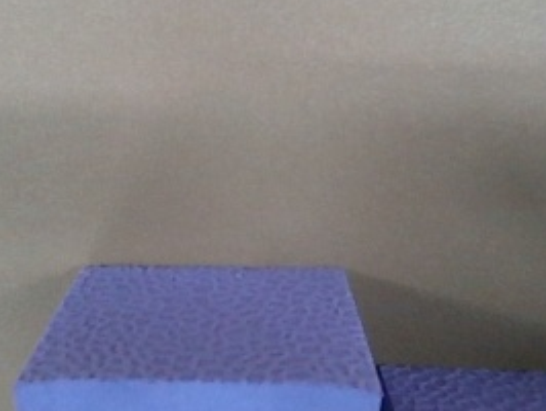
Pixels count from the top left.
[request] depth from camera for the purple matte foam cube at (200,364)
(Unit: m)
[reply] 0.136 m.
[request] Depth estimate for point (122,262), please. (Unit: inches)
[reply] 7.2 in.
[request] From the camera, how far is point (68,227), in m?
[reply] 0.181 m.
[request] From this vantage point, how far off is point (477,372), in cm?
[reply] 18.9 cm.
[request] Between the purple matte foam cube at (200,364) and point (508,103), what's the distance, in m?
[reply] 0.090 m.
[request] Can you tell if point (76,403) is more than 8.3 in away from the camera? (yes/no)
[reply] No.
